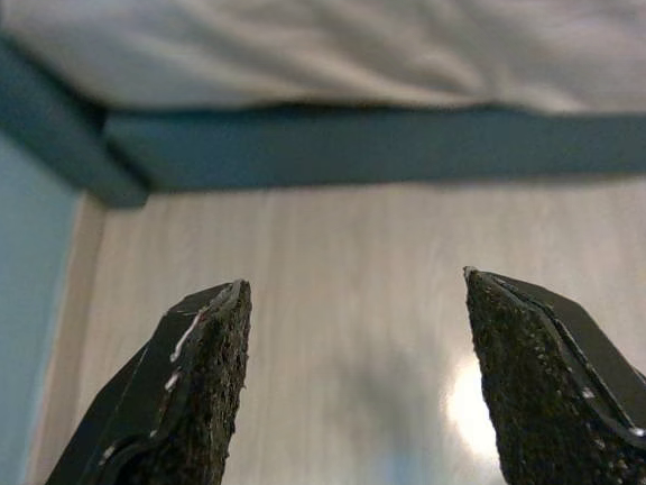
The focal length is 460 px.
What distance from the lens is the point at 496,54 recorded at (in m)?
0.456

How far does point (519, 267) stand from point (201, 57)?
53.8 cm

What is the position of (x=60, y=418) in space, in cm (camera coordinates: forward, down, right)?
(68.7, 27.0, -40.4)

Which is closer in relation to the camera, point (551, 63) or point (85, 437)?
point (85, 437)

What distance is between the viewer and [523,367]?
79 millimetres

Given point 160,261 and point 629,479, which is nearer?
point 629,479

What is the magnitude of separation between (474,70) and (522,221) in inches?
13.37

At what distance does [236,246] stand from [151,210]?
18.1 cm

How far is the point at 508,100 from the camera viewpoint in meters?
0.512

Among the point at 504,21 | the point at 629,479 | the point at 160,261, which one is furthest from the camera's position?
the point at 160,261

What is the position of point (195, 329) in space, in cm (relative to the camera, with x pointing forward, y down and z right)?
(7.6, 1.5, -2.1)

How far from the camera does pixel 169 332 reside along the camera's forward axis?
7.5 centimetres

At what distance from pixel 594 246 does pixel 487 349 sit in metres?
0.719

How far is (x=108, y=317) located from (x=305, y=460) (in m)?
0.400

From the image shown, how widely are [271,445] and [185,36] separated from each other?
0.531m

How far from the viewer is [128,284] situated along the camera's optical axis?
774 mm

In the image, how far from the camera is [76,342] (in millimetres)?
725

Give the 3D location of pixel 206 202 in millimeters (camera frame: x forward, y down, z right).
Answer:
(825, -71, -210)

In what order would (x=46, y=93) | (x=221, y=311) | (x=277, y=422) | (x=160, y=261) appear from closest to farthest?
1. (x=221, y=311)
2. (x=46, y=93)
3. (x=277, y=422)
4. (x=160, y=261)

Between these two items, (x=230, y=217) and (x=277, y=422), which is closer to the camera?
(x=277, y=422)

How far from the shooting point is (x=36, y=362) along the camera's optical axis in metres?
0.664

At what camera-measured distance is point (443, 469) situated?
23.28 inches

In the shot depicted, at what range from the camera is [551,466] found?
70 mm
